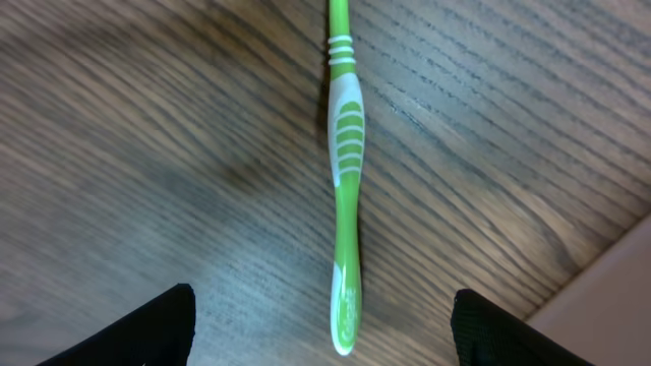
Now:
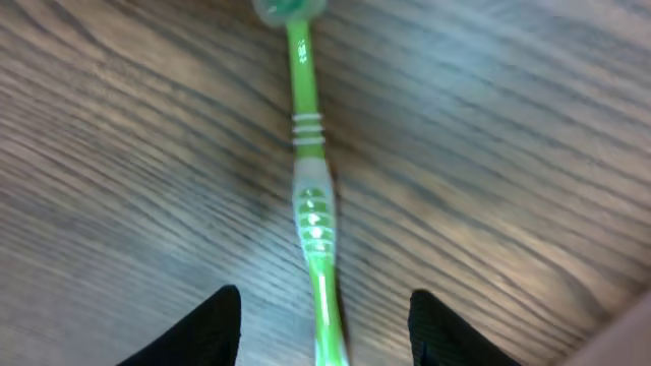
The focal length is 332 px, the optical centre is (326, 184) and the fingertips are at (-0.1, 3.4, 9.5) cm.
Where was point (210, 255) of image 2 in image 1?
[220, 178]
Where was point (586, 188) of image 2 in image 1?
[567, 143]
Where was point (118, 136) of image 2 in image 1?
[150, 49]
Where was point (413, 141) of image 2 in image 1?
[420, 81]
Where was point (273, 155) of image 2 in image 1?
[292, 79]
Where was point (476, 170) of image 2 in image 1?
[473, 116]
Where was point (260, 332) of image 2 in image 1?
[257, 264]
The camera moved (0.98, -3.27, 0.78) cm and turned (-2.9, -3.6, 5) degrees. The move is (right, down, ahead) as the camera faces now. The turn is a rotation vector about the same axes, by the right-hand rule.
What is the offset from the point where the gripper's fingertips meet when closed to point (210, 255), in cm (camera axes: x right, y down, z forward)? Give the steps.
Match in image 1: (220, 178)
Lens distortion: small
Corrected for the turn = (220, 178) rotated by (2.9, 3.6, -5) degrees = (242, 170)
Disparity in y = 170 - 255 = -85 px
Pixels from centre = 170 - 184 = -14 px
Depth = (focal length × move down - pixels from centre × move ahead) / disparity = (332 × (-3.27) - (-14) × 0.78) / (-85) = (-1085.64 - (-10.92)) / (-85) = -1074.72 / (-85) = 12.6 cm
Right of the camera = (x - centre x) × depth / focal length = (210 - 326) × 12.6 / 332 = -4.4 cm
Down from the camera = (y - centre y) × depth / focal length = (255 - 184) × 12.6 / 332 = 2.7 cm
From the fingertips = (right, down, depth) - fingertips = (-4.4, 2.7, 12.6) - (-0.1, 3.4, 9.5) = (-4.3, -0.7, 3.1) cm
Between the fingers? no
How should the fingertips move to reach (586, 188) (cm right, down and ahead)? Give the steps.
Match in image 1: (567, 143)
Lens distortion: small
Corrected for the turn = (567, 143) rotated by (2.9, 3.6, -5) degrees = (597, 100)
Disparity in y = 100 - 188 = -88 px
Pixels from centre = 100 - 184 = -84 px
Depth = (focal length × move down - pixels from centre × move ahead) / disparity = (332 × (-3.27) - (-84) × 0.78) / (-88) = (-1085.64 - (-65.52)) / (-88) = -1020.12 / (-88) = 11.6 cm
Right of the camera = (x - centre x) × depth / focal length = (586 - 326) × 11.6 / 332 = 9.1 cm
Down from the camera = (y - centre y) × depth / focal length = (188 - 184) × 11.6 / 332 = 0.1 cm
From the fingertips = (right, down, depth) - fingertips = (9.1, 0.1, 11.6) - (-0.1, 3.4, 9.5) = (9.2, -3.3, 2.1) cm
Between the fingers? no
